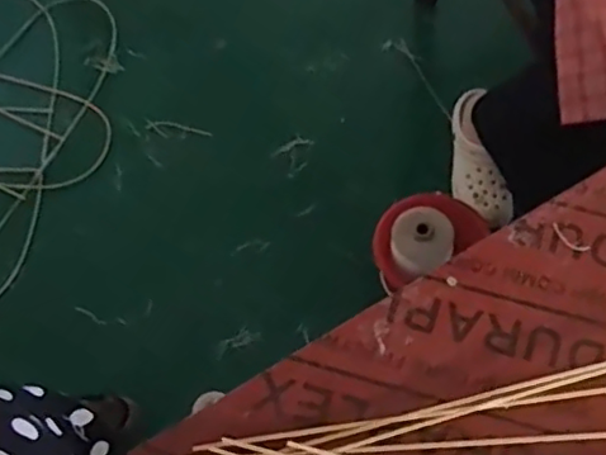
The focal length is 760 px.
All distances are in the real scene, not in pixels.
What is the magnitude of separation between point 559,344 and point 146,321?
3.103 ft

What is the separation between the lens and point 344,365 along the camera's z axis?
1.958 ft

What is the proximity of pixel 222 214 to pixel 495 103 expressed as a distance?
538 mm

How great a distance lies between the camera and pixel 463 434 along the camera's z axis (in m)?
0.563

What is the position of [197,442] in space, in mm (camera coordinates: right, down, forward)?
(-81, 166, 567)

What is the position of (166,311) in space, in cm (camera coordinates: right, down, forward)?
(-25.3, 16.1, 141.1)

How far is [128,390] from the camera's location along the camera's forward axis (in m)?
1.385

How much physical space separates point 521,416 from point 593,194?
0.712 ft

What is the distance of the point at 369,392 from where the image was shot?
0.592 metres

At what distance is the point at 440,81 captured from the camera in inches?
70.31

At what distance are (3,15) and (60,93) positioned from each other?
25.3 cm

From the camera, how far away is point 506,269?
24.95 inches

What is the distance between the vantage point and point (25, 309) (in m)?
1.388

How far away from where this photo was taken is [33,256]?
1420 mm

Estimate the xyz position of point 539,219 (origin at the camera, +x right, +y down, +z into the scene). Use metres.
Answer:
(0.204, -0.004, 0.656)

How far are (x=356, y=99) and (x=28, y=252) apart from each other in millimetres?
698

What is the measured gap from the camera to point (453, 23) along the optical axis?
1.729 meters
